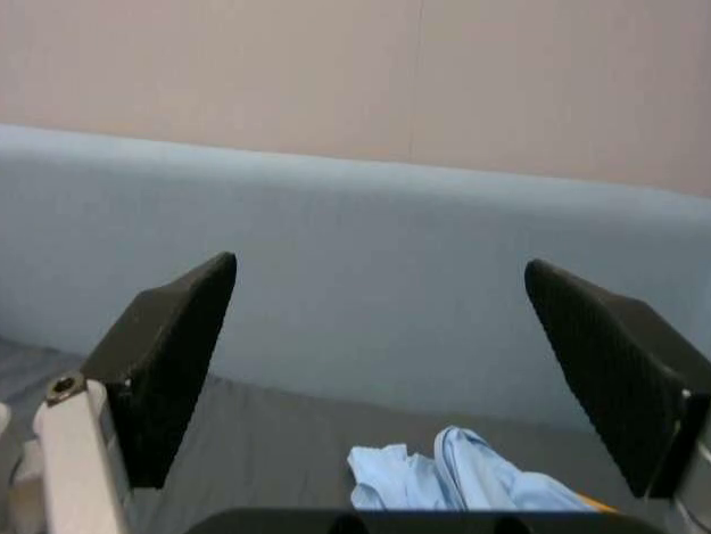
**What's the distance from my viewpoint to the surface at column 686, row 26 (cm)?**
71cm

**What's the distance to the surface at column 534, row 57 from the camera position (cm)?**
74cm

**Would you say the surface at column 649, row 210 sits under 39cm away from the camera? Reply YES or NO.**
NO

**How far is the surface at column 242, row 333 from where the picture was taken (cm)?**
78cm

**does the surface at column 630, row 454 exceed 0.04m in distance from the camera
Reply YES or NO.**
YES

